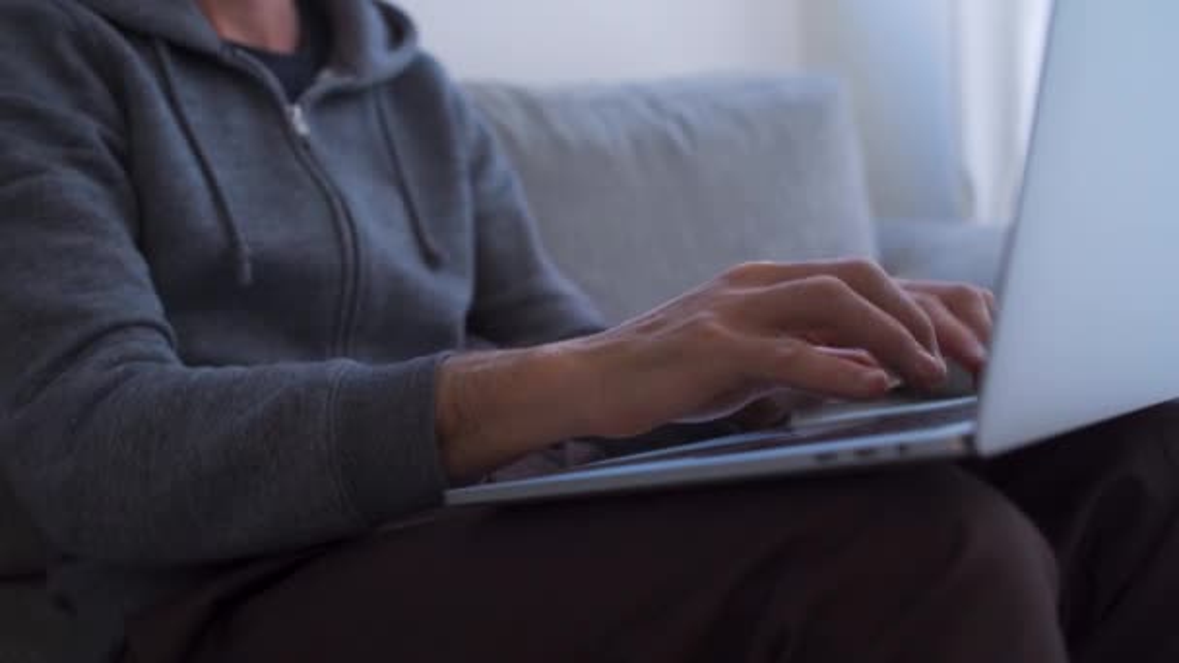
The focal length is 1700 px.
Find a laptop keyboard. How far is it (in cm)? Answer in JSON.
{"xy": [825, 429], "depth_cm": 106.6}
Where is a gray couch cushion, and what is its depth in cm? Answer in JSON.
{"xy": [683, 179], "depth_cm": 189.0}
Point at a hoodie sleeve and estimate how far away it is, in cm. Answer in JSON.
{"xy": [514, 254], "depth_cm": 161.5}
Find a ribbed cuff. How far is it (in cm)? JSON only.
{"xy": [390, 439], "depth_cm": 107.8}
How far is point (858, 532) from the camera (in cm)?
94.6
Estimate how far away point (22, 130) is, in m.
1.214
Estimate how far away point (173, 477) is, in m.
1.087
